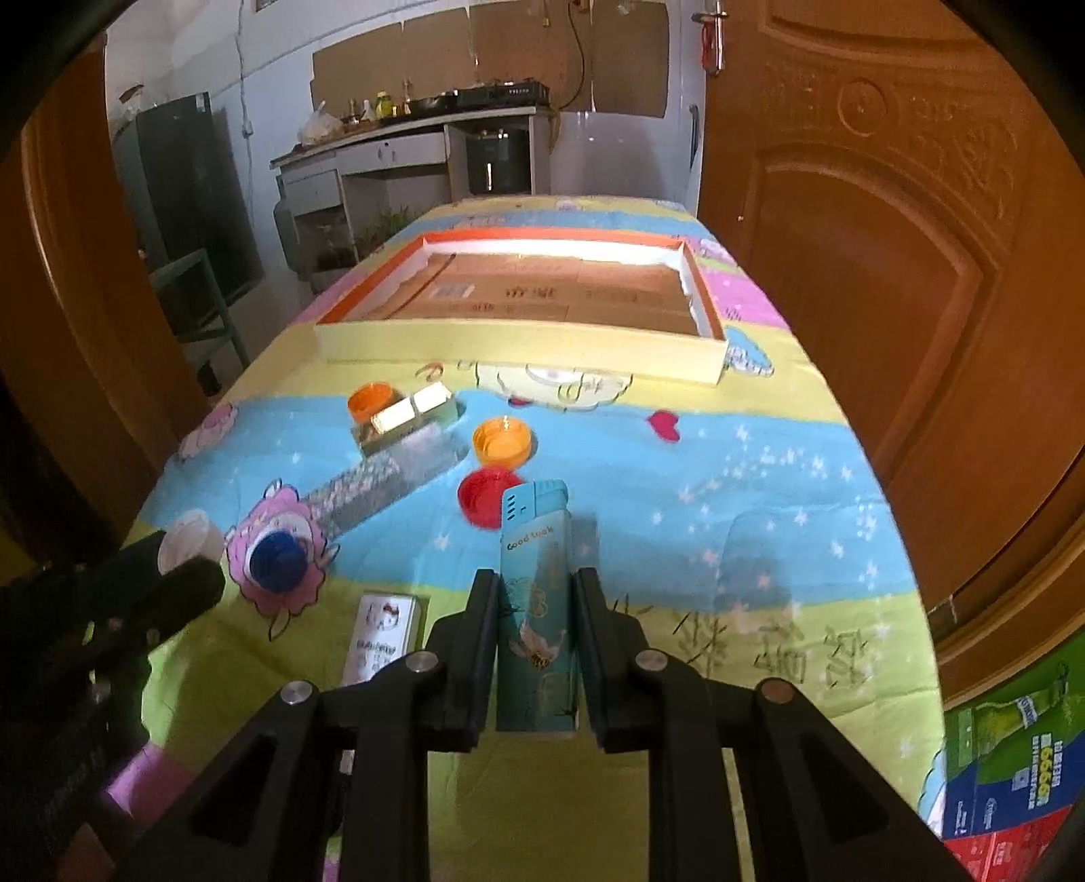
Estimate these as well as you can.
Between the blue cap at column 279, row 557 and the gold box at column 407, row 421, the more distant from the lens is the gold box.
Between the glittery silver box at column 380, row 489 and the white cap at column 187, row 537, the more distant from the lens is the glittery silver box.
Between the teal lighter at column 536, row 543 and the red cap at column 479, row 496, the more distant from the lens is the red cap.
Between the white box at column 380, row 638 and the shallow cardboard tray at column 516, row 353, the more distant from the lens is the shallow cardboard tray.
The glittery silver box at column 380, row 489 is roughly 2.7 cm across.
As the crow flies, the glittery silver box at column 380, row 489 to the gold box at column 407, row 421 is 4.5 cm.
